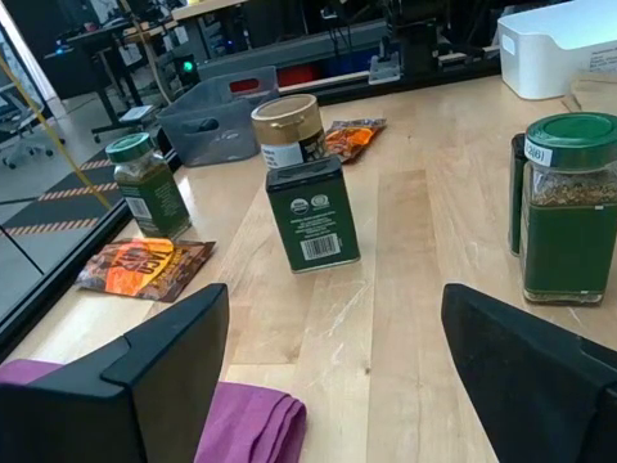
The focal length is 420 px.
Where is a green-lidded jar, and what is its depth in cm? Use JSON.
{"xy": [144, 179], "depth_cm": 40.6}
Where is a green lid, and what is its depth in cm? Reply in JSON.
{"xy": [576, 142], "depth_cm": 20.2}
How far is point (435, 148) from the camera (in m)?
0.476
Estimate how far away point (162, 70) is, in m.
4.781
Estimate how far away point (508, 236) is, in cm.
30.4
